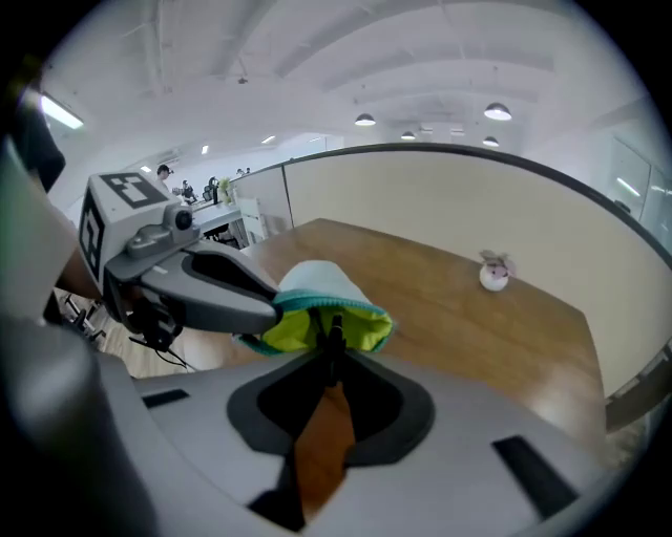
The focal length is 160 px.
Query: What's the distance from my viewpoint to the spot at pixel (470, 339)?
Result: 18.8 centimetres from the camera.
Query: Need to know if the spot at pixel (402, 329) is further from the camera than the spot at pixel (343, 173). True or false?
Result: false
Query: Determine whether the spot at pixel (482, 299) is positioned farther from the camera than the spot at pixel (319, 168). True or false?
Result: false
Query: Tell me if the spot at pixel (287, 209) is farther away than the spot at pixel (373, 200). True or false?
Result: true
